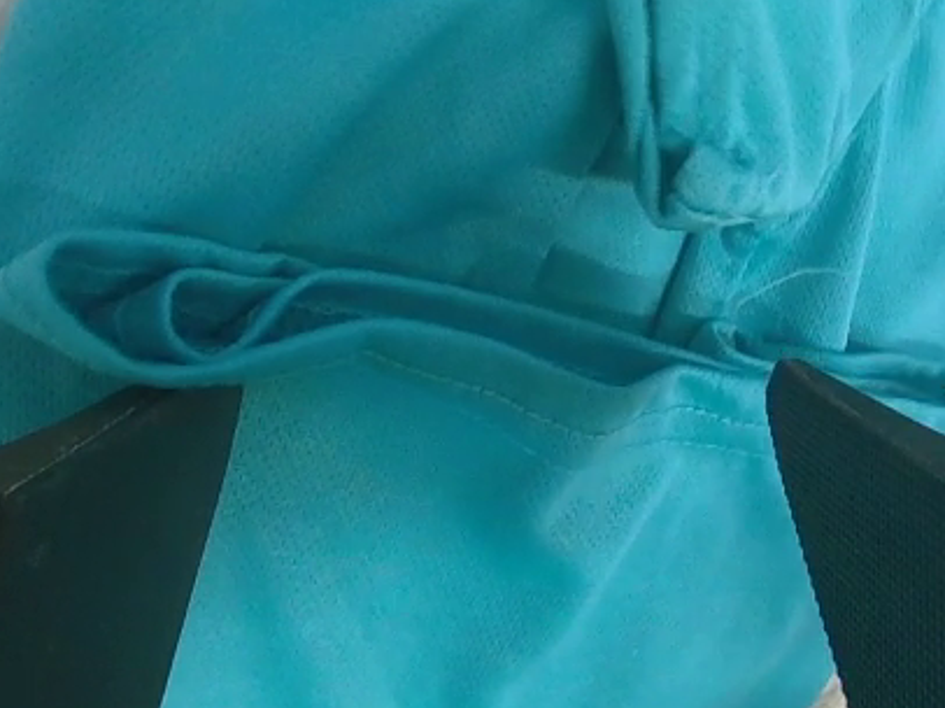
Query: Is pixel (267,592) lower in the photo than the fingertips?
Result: yes
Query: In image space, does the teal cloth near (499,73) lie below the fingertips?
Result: no
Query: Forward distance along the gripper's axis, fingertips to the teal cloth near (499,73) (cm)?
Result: 4.2 centimetres
